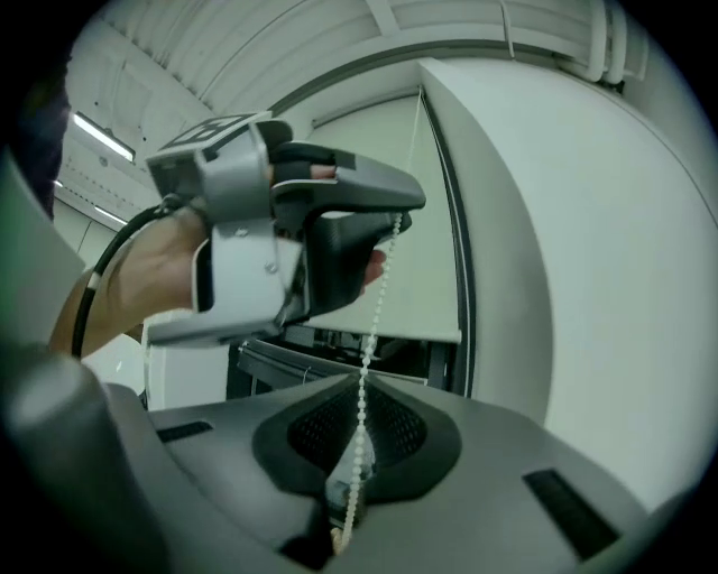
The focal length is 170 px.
point column 398, row 297 camera depth (centimetres) = 35.4
camera proximity point column 470, row 218 vs point column 320, row 225 = point column 320, row 225
point column 412, row 250 camera distance (centimetres) = 37.2
point column 424, row 257 z-depth (centimetres) = 35.7
point column 485, row 390 distance from viewpoint (centimetres) = 23.3
point column 379, row 354 camera depth (centimetres) = 38.3
point column 424, row 257 distance from point column 320, row 225 (centimetres) = 28.8
